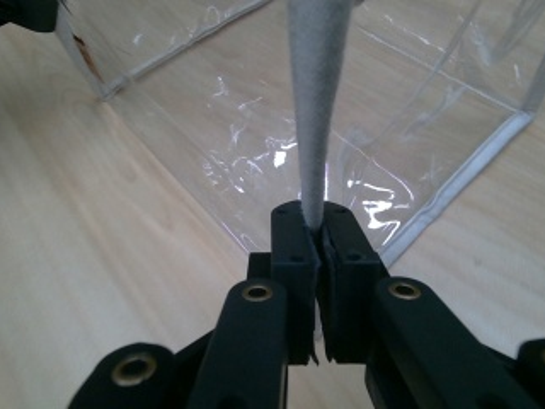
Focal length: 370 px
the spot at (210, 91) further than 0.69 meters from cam No
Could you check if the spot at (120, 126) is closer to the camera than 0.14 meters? No
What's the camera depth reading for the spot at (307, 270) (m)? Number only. 0.075
